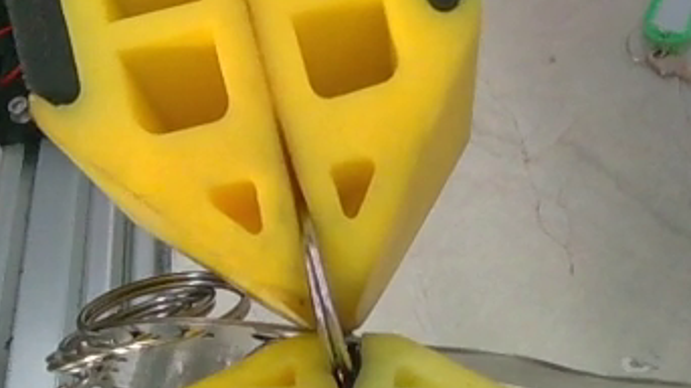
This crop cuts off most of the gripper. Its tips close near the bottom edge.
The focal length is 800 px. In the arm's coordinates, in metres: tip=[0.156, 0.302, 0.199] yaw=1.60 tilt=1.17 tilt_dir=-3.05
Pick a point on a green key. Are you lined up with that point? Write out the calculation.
Green key: pixel (677, 7)
Spot straight below the gripper: (346, 381)
Offset right in the image ≈ 0.127 m
Offset up in the image ≈ 0.221 m
Image right, in the arm's axes = (cos(yaw), sin(yaw)) = (cos(1.60), sin(1.60)) = (-0.029, 1.000)
Image up, in the arm's axes = (-sin(yaw), cos(yaw)) = (-1.000, -0.029)
Move = offset right × image right + offset up × image up = 0.127 × (-0.029, 1.000) + 0.221 × (-1.000, -0.029) = (-0.225, 0.121) m
Goal = tip + move = (0.156, 0.302) + (-0.225, 0.121) = (-0.069, 0.423) m
Length of the move = √((-0.225)² + 0.121²) = 0.255 m
Lined up (within 0.02 m)? 0.255 ≥ 0.02, so no
